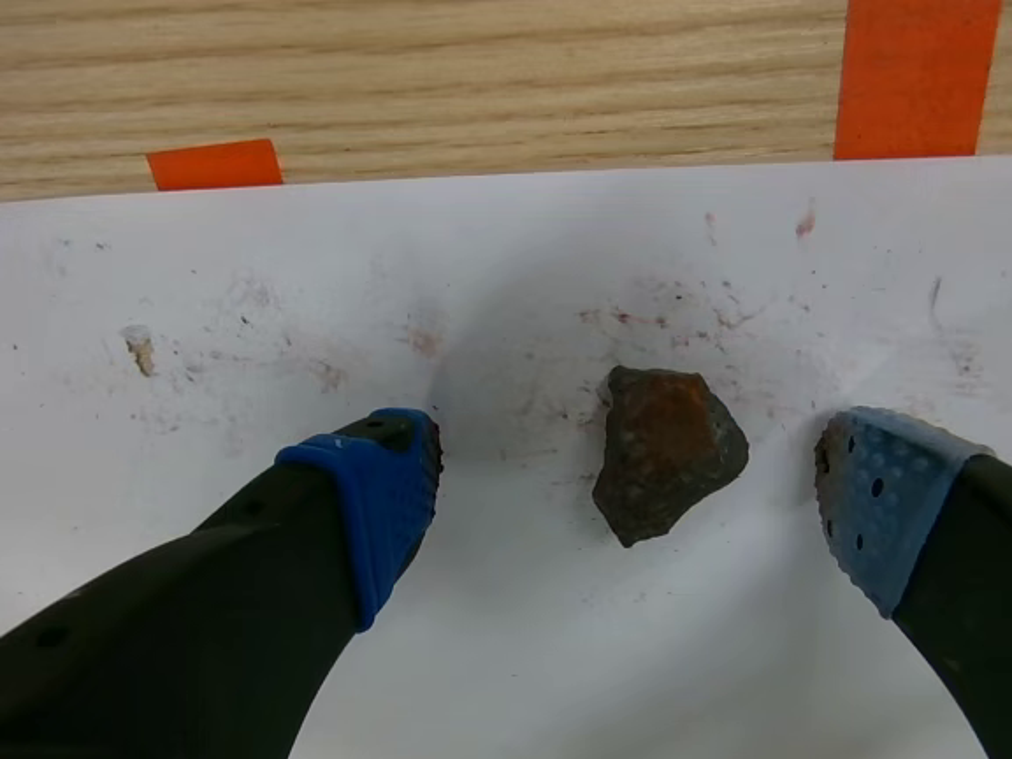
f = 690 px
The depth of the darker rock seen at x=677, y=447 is 11 centimeters.
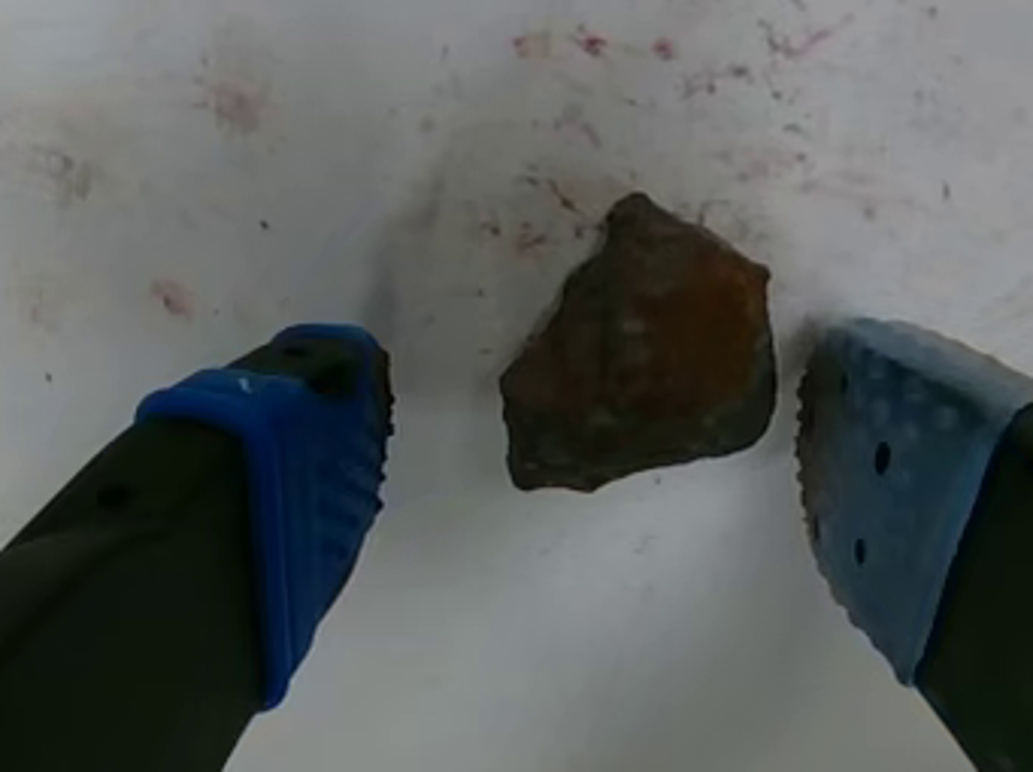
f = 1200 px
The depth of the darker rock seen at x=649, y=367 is 10 centimeters.
